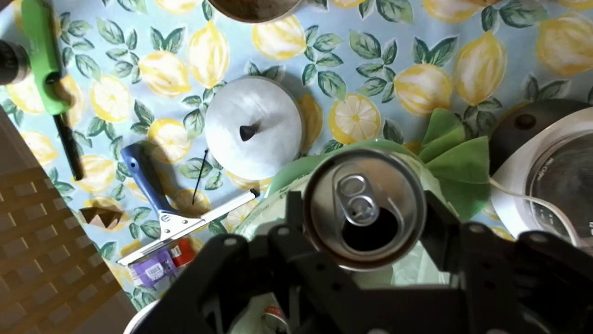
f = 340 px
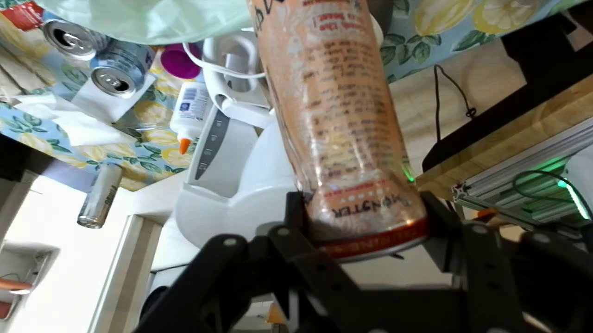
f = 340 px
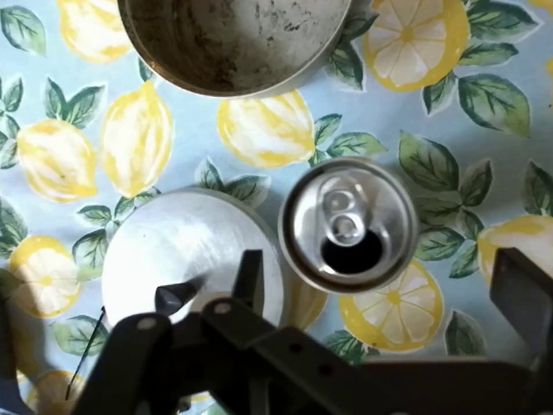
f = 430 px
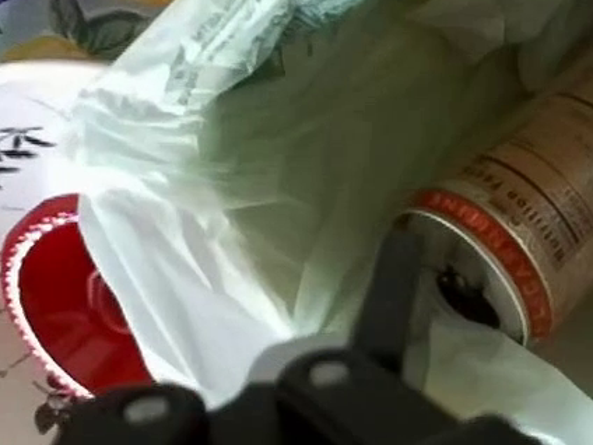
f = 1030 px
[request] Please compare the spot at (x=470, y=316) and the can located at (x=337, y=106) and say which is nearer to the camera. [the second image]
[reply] the spot at (x=470, y=316)
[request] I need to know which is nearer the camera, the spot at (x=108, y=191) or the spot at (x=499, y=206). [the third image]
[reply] the spot at (x=499, y=206)
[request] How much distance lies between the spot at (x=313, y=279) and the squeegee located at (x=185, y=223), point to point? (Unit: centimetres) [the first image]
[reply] 51.0 centimetres
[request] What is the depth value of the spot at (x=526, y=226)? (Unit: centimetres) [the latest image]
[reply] 27.1 centimetres
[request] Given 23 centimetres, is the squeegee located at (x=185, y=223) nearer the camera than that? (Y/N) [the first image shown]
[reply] N
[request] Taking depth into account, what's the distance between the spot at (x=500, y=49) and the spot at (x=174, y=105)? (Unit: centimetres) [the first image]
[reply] 47.6 centimetres
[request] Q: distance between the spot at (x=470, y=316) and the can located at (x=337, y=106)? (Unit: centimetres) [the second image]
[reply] 9.0 centimetres
